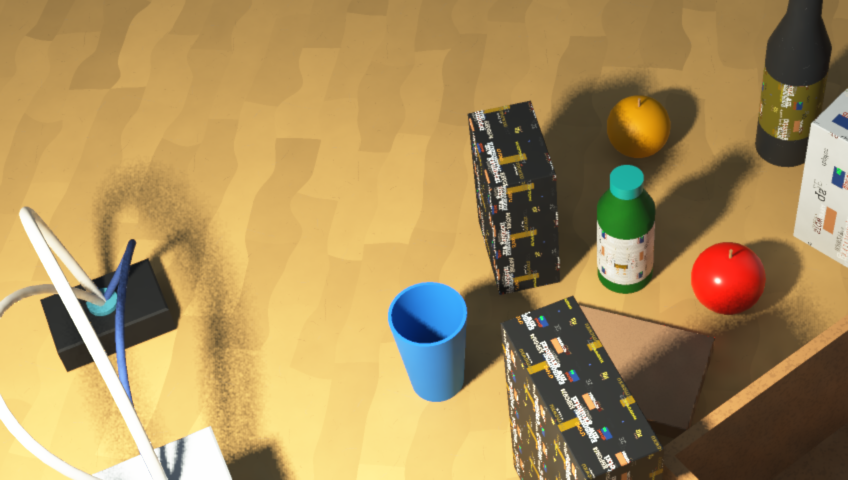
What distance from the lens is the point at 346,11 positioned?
1.68m

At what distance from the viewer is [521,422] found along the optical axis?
3.883ft

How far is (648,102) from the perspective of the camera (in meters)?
1.47

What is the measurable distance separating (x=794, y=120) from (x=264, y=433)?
0.59 meters

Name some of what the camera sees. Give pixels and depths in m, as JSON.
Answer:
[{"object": "box", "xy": [515, 196], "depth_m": 1.303}, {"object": "bottle", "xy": [625, 232], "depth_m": 1.326}]

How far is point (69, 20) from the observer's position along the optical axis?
172.0 centimetres

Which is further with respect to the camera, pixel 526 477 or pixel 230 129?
pixel 230 129

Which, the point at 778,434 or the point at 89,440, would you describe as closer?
the point at 778,434

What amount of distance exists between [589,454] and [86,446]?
0.53 m

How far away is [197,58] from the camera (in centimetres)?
165.9

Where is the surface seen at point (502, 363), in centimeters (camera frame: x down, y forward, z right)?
(11.5, 136.1, 7.3)

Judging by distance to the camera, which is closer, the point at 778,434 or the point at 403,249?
the point at 778,434

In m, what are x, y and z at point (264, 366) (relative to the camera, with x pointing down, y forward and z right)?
(0.119, 1.384, -0.150)

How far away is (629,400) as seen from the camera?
3.500 feet

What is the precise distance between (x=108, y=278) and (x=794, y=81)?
68.3 centimetres

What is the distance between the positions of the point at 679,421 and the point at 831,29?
54.3 centimetres

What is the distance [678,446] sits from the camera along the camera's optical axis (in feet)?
3.60

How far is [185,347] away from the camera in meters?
1.41
